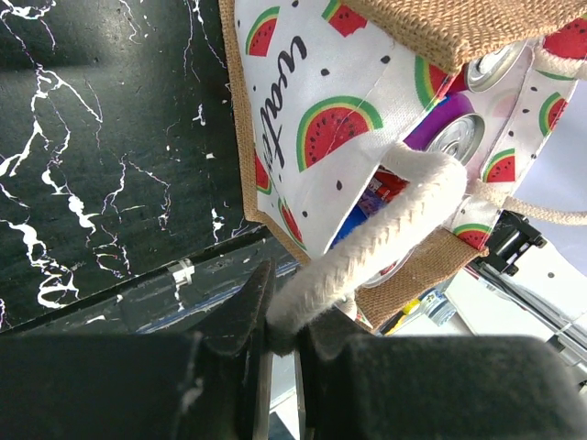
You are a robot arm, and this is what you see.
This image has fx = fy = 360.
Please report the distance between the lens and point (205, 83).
About 0.234 meters from the camera.
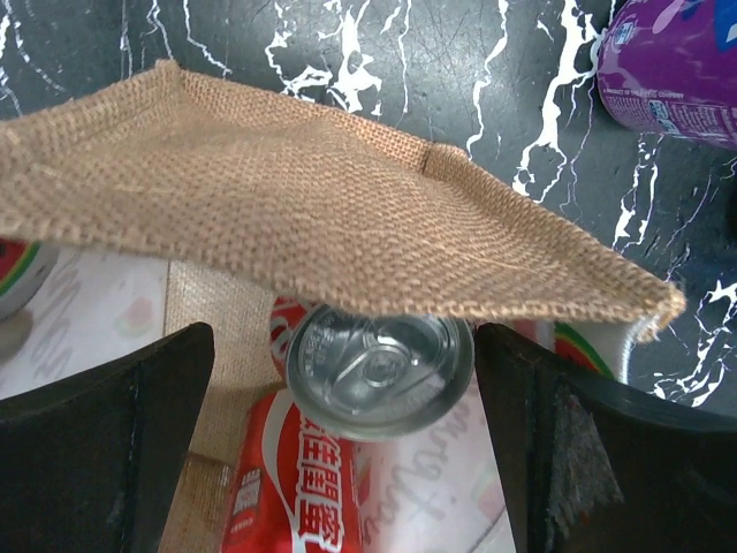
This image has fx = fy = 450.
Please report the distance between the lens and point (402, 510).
About 0.206 meters from the camera.
